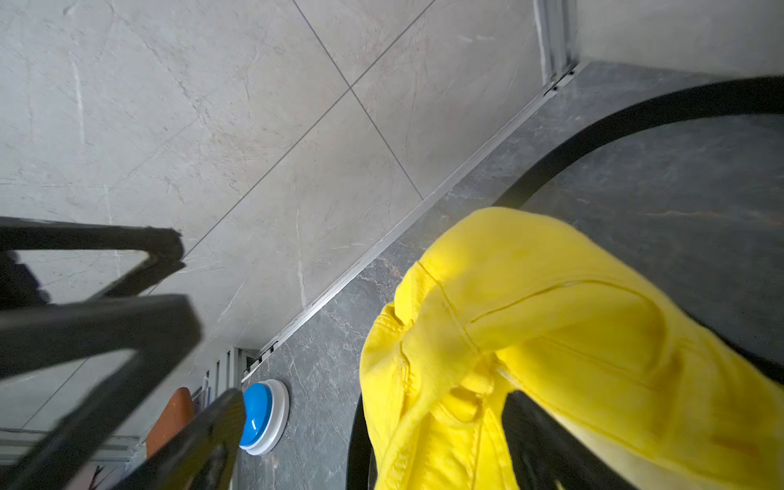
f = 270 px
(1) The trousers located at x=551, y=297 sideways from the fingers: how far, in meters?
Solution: 0.091m right
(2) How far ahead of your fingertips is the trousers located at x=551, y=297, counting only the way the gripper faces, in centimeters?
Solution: 5.8cm
